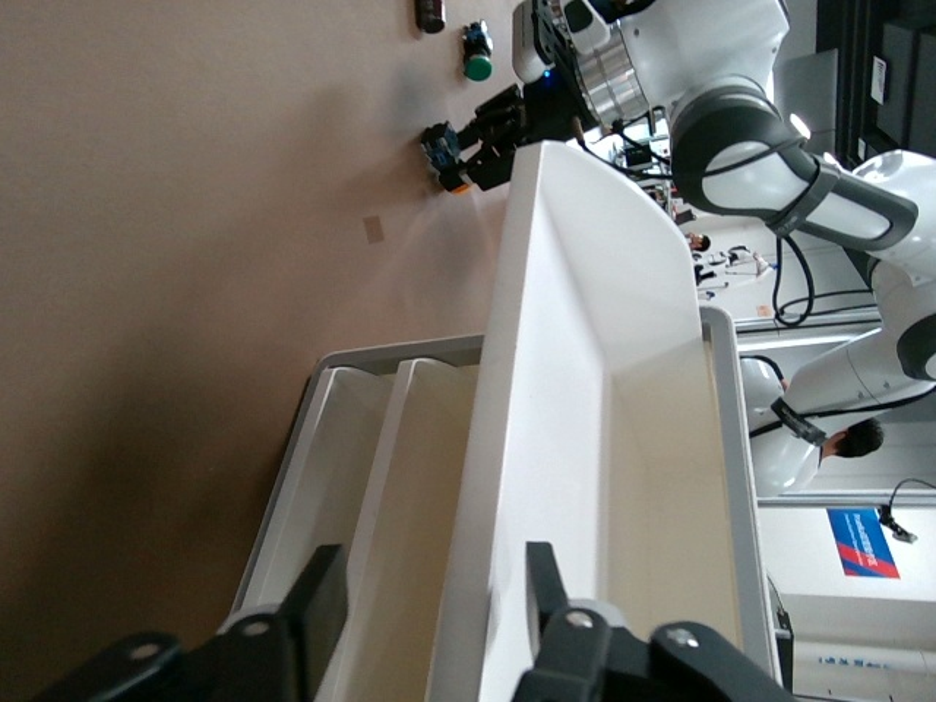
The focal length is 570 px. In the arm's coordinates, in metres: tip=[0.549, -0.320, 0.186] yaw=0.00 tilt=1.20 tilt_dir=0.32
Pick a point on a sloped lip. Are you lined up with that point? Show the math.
Sloped lip: at (484, 484)
Spot straight below the gripper: (25, 549)
Gap right in the picture ≈ -0.007 m (as if seen from straight overhead; perspective puts the point's pixel right of the landing spot)
Gap up in the picture ≈ 0.024 m
Picture right, in the arm's axes = (cos(yaw), sin(yaw)) = (cos(0.00), sin(0.00)) = (1.000, 0.000)
Picture up, in the arm's axes = (-sin(yaw), cos(yaw)) = (0.000, 1.000)
Move = gap right × picture right + gap up × picture up = -0.007 × (1.000, 0.000) + 0.024 × (0.000, 1.000) = (-0.007, 0.024) m
New position = tip + move = (0.549, -0.320) + (-0.007, 0.024) = (0.542, -0.296) m
Length of the move = √((-0.007)² + 0.024²) = 0.025 m
Lined up (within 0.02 m)? 0.025 ≥ 0.02, so no
